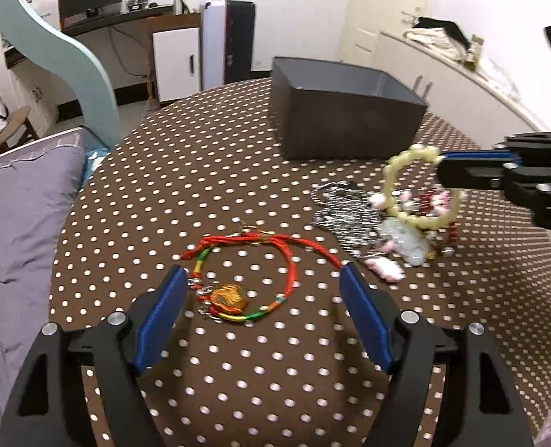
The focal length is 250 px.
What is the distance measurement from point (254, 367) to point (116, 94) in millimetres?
2225

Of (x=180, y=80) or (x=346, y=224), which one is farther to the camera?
(x=180, y=80)

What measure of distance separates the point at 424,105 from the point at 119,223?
269mm

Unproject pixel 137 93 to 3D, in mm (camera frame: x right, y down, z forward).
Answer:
(-1118, -1038, 1643)

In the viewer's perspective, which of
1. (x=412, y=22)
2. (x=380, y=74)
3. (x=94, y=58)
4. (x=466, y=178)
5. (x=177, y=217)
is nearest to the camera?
(x=466, y=178)

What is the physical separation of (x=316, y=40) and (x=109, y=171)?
2373 millimetres

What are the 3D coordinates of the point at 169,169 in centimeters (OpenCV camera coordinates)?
(-8.5, -4.3, 18.8)

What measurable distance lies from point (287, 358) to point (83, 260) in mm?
137

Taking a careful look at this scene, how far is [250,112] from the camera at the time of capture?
0.853 feet

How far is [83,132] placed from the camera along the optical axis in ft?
1.663

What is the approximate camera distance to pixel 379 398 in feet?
0.332

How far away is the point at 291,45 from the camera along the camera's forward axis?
183.8 centimetres

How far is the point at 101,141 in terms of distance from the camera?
0.557 metres

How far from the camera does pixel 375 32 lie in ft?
4.829

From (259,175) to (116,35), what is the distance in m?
2.063

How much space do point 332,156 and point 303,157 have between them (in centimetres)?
2.7

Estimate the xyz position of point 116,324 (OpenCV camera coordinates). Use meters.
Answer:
(-0.051, 0.034, 0.066)

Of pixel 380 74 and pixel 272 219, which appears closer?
pixel 272 219

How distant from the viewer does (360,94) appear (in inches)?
6.72

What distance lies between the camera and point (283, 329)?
12.4 cm

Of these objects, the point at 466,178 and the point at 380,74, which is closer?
the point at 466,178

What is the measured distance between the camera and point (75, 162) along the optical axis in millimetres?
451

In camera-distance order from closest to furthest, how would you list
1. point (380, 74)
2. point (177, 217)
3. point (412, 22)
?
point (177, 217) < point (380, 74) < point (412, 22)
